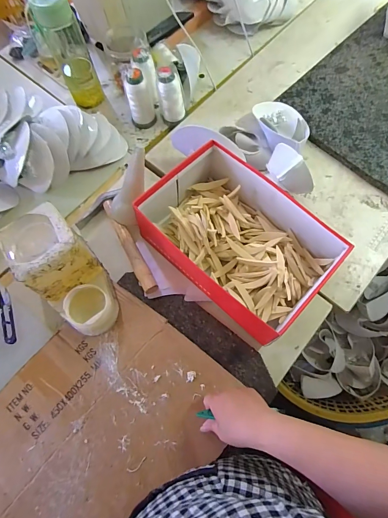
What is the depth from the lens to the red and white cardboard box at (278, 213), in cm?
55.5
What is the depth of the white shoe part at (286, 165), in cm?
53.8
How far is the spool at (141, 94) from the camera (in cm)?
69.5
